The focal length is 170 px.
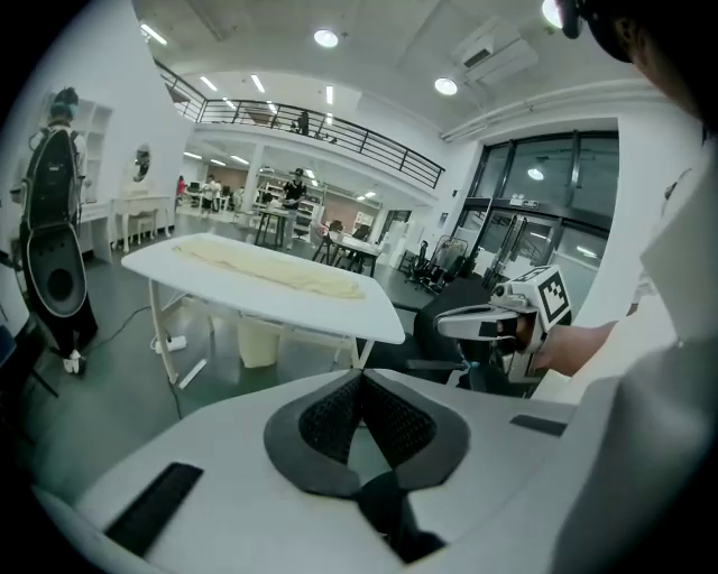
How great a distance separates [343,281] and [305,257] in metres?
3.032

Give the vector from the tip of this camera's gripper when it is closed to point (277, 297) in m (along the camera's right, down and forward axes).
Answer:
(-0.289, -0.015, 0.436)

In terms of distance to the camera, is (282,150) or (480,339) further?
(282,150)

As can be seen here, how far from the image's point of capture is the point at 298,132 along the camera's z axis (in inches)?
152.76

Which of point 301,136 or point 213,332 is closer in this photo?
point 213,332

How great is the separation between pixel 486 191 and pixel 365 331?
5134mm

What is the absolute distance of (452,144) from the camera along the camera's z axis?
4.262 m

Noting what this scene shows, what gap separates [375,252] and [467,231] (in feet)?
10.419

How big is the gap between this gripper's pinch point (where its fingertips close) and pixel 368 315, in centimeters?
54.6

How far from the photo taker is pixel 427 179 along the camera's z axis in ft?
15.520

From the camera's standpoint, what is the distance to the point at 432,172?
183.72 inches

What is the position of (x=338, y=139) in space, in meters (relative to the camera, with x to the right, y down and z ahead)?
(-0.628, -4.226, 3.963)

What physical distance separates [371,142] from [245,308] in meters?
5.648

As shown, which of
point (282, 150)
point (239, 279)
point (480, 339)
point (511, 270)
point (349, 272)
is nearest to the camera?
point (480, 339)

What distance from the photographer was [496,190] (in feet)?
9.962

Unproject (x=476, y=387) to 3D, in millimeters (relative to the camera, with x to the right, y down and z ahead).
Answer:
(479, 418, 560)

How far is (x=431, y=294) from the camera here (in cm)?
426.7

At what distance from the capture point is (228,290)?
0.468 meters

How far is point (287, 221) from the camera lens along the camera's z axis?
3.532 m

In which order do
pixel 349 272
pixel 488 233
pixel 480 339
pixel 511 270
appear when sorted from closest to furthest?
pixel 480 339 < pixel 349 272 < pixel 511 270 < pixel 488 233

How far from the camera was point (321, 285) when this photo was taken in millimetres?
719

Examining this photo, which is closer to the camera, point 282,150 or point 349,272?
point 349,272

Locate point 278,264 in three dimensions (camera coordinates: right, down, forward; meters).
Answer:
(-0.386, -0.106, 0.758)

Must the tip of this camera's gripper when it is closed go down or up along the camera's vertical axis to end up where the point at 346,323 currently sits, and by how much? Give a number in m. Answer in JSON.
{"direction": "down", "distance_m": 0.070}

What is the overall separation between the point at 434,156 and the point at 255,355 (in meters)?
6.598

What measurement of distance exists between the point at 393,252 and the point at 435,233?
1.712m

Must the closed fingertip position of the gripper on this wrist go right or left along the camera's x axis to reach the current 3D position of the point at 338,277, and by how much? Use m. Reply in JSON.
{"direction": "left", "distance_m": 0.118}
